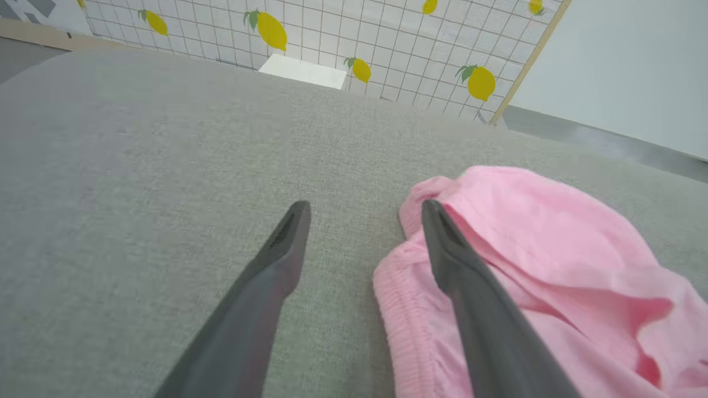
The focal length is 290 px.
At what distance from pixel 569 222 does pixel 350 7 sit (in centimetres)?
70.0

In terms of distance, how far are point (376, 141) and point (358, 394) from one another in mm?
196

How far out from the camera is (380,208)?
0.685 ft

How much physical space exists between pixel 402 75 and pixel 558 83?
51.5 cm

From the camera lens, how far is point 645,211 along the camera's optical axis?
270 millimetres

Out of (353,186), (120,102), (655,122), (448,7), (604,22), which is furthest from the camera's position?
(655,122)

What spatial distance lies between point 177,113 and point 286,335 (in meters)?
0.214

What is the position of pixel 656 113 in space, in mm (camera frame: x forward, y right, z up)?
(872, 1004, 281)

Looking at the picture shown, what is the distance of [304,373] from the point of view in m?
0.139

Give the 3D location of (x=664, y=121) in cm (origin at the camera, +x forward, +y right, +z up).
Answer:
(88.8, 105.4, 26.1)

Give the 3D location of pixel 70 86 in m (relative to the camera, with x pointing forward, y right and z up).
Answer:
(0.252, -0.272, 0.107)

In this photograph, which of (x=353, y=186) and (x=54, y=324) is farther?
(x=353, y=186)

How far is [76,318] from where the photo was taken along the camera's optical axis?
0.136 m

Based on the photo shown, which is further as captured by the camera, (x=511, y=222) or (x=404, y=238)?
(x=404, y=238)

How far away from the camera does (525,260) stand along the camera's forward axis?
0.473ft

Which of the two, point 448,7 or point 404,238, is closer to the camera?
point 404,238

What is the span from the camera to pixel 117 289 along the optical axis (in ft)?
0.483

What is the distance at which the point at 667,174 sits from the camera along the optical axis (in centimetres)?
34.1

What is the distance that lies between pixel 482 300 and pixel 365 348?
0.338 ft

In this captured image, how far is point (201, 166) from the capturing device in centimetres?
20.7

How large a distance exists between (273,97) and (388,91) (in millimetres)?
594

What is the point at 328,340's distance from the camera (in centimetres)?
14.9

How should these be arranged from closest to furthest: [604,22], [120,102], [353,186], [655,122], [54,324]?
1. [54,324]
2. [353,186]
3. [120,102]
4. [604,22]
5. [655,122]
